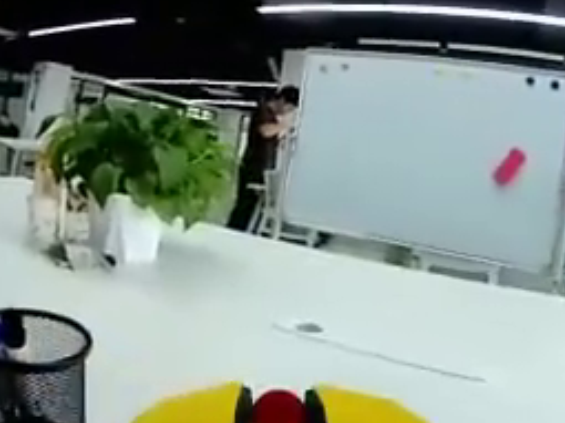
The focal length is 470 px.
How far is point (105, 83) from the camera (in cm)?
554.4
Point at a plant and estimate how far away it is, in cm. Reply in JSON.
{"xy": [153, 156], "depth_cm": 77.4}
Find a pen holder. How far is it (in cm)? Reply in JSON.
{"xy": [27, 355], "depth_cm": 23.2}
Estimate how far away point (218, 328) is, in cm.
59.7
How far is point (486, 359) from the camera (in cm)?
55.8
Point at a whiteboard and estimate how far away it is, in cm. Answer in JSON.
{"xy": [399, 145], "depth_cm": 141.8}
